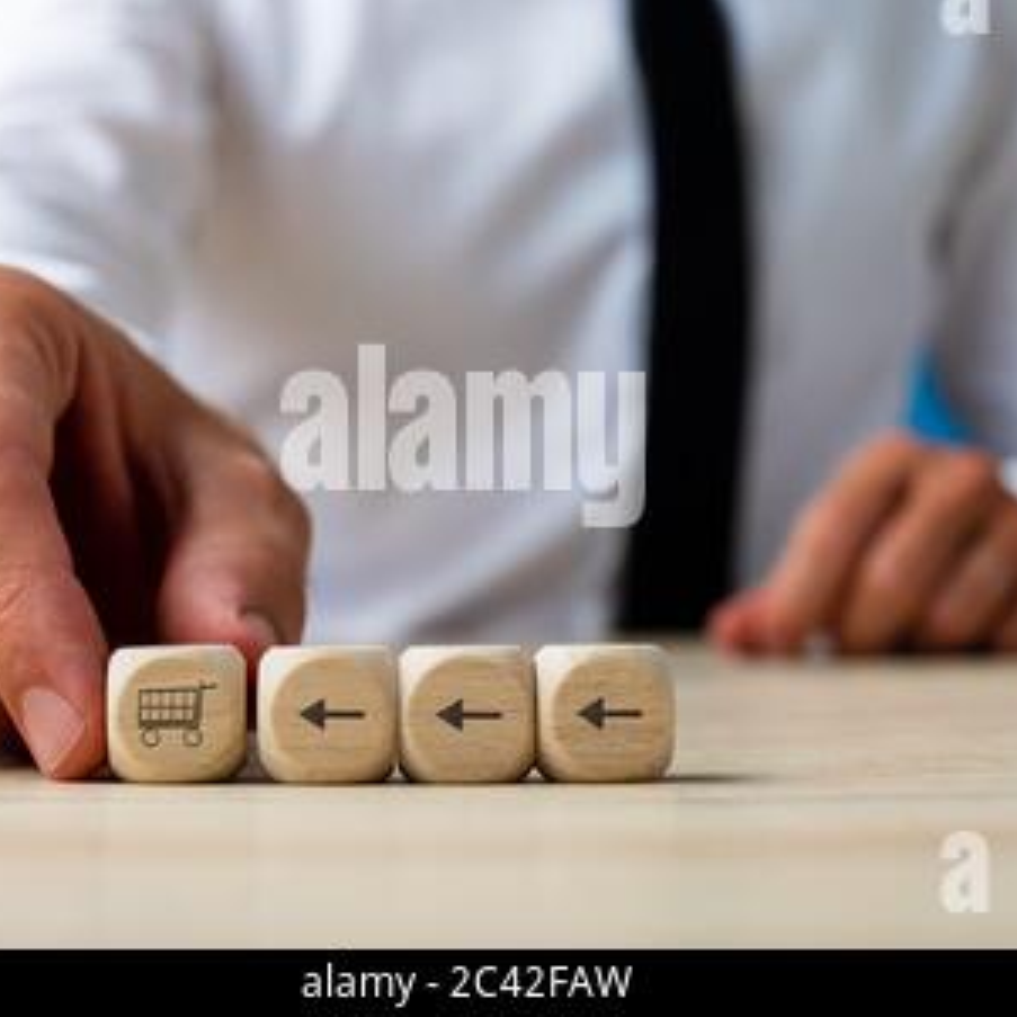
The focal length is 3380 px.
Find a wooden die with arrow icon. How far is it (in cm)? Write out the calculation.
Pixel: (467, 714)
Edges: (451, 647), (484, 778)
Size in pixels = √((484 − 451)² + (778 − 647)²) = 135 px
Physical size ≈ 2.0 cm
Distance = focal length × physical size ÷ size in pixels = 3380 × 2.0 ÷ 135 = 50.1 cm
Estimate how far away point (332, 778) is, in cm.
49.3
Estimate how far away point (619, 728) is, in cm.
49.0
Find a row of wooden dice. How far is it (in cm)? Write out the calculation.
Pixel: (393, 714)
Edges: (109, 714), (670, 714)
Size in pixels = 670 − 109 = 561 px
Physical size ≈ 8.1 cm
Distance = focal length × physical size ÷ size in pixels = 3380 × 8.1 ÷ 561 = 48.8 cm
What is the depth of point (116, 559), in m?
0.581
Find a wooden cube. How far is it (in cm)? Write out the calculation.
Pixel: (177, 711)
Edges: (109, 745), (244, 680)
Size in pixels = √((244 − 109)² + (745 − 680)²) = 150 px
Physical size ≈ 2.2 cm
Distance = focal length × physical size ÷ size in pixels = 3380 × 2.2 ÷ 150 = 49.6 cm
